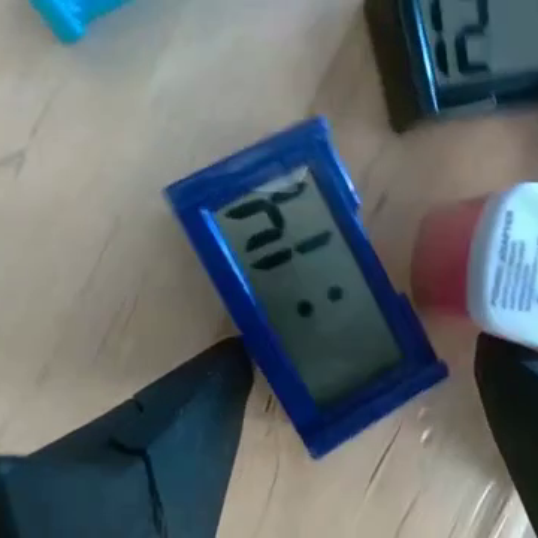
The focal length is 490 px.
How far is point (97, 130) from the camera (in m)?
0.10
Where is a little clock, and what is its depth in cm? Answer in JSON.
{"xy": [307, 299], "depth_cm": 9.4}
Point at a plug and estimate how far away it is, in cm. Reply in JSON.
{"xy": [532, 269], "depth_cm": 8.2}
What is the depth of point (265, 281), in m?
0.09
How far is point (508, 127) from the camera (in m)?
0.12
